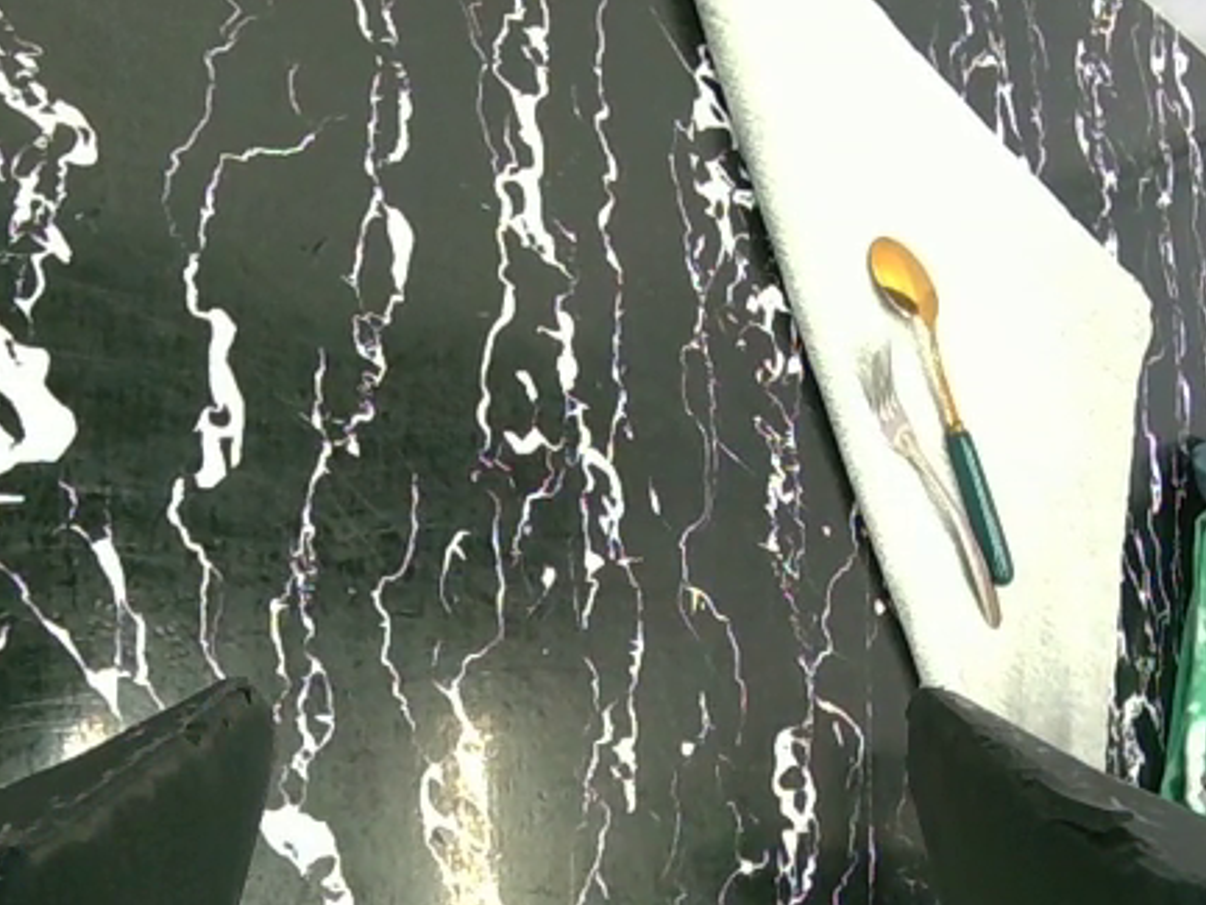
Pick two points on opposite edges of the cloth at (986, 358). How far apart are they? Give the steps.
Physical span ≈ 41.6 cm
Edge pixels: (873, 0), (1105, 733)
Span in the image = √((1105 - 873)² + (733 - 0)²) = 769 px
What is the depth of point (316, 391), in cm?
33.2
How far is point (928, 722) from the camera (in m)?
0.141
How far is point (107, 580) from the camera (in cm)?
28.9
